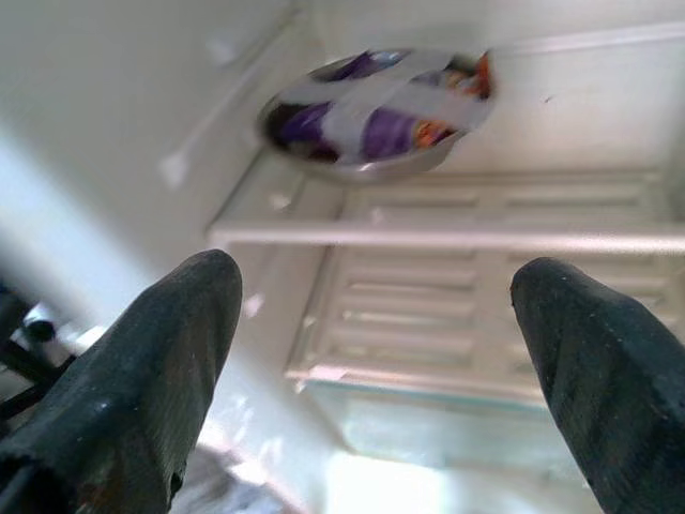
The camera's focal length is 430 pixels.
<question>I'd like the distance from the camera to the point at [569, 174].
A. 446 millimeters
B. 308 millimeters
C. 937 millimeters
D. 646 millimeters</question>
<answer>A. 446 millimeters</answer>
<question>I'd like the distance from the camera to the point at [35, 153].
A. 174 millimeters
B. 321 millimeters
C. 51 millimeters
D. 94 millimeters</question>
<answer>A. 174 millimeters</answer>
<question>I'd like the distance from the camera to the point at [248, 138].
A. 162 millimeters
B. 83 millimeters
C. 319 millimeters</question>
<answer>C. 319 millimeters</answer>
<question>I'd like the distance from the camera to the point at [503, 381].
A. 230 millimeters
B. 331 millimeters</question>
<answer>B. 331 millimeters</answer>
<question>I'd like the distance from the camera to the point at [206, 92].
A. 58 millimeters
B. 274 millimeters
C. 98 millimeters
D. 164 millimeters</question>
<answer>B. 274 millimeters</answer>
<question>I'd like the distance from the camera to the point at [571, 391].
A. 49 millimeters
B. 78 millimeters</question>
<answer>B. 78 millimeters</answer>
